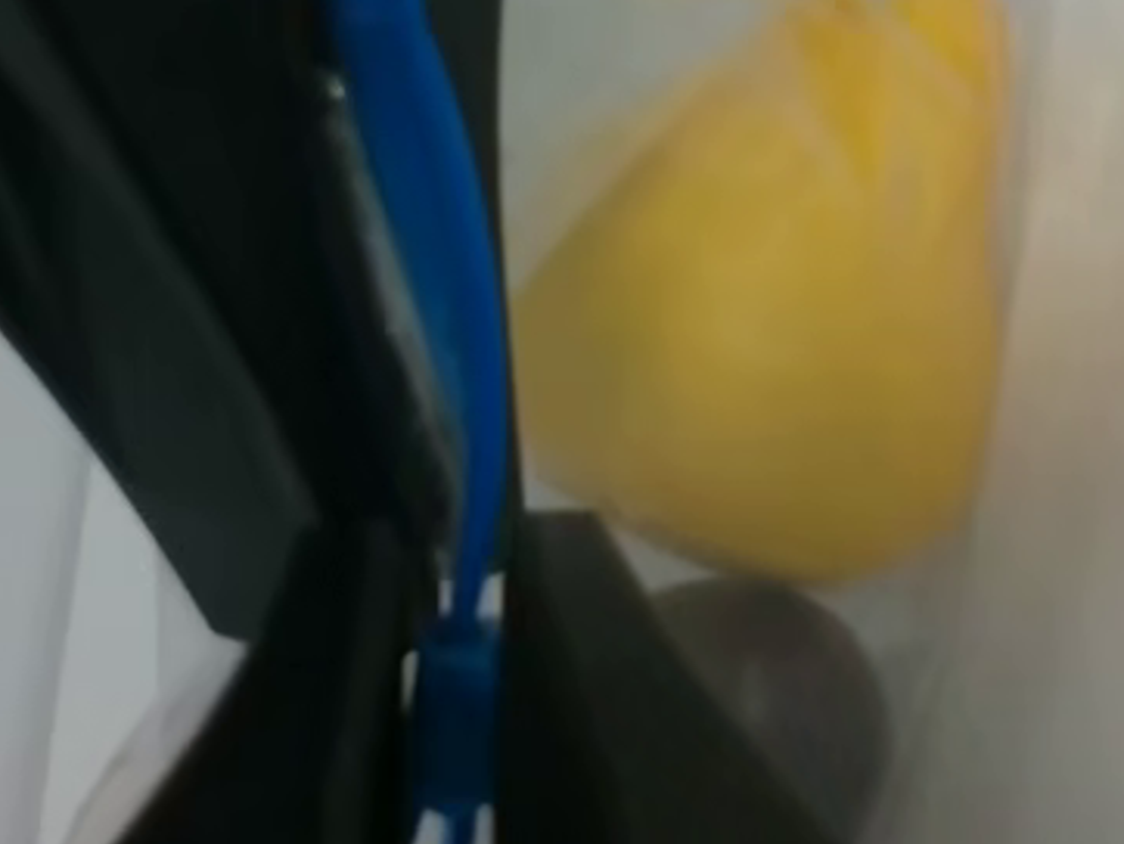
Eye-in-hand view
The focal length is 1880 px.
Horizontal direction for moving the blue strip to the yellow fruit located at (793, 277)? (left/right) right
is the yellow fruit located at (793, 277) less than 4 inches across yes
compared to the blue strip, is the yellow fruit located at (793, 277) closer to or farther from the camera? farther
